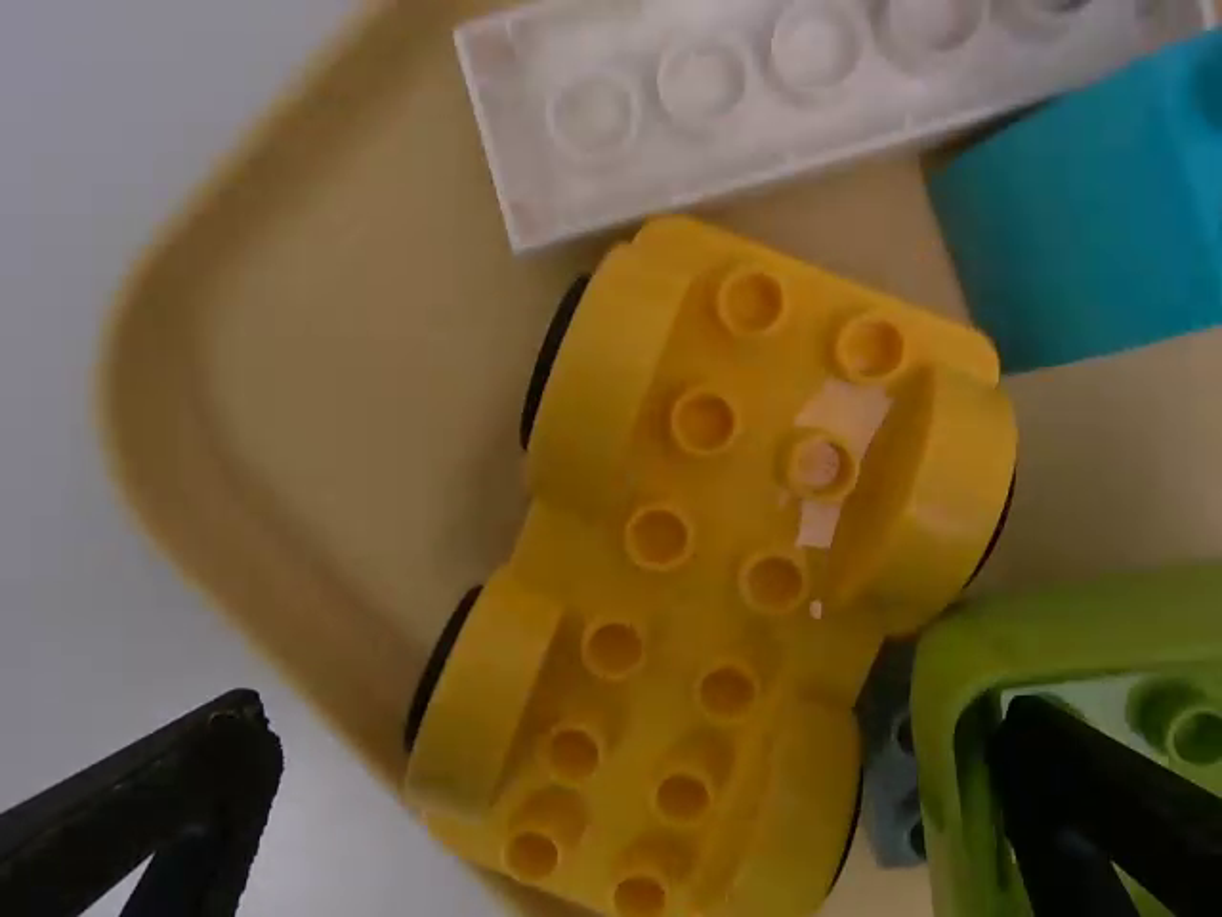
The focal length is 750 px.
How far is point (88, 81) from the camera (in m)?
0.121
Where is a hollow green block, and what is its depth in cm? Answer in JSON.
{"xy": [948, 765], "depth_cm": 8.4}
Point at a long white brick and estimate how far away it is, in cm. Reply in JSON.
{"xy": [820, 85], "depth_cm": 10.5}
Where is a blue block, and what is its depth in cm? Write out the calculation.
Position in the image: (1081, 218)
Edge pixels: (1069, 95), (1151, 343)
Apparent size = √((1151 - 1069)² + (343 - 95)²) = 261 px
Real size ≈ 3.2 cm
Depth = focal length · real size / apparent size = 750 · 3.2 / 261 = 9.2 cm
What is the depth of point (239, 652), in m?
0.130
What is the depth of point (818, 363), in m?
0.096
